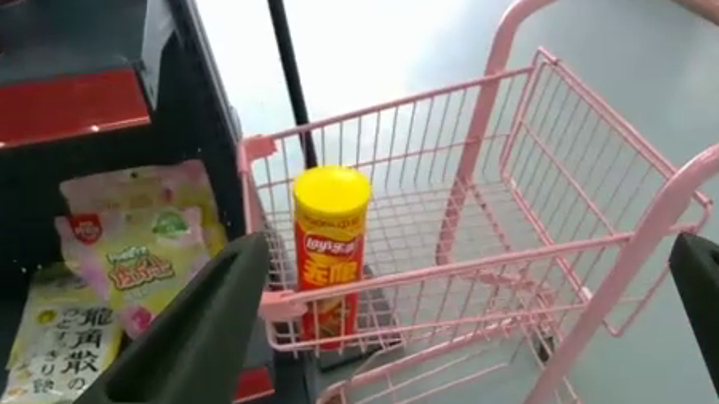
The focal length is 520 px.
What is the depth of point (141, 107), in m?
0.404
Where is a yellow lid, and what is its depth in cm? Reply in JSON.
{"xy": [329, 187], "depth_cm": 46.9}
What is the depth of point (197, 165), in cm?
68.0
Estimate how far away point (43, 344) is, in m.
0.688
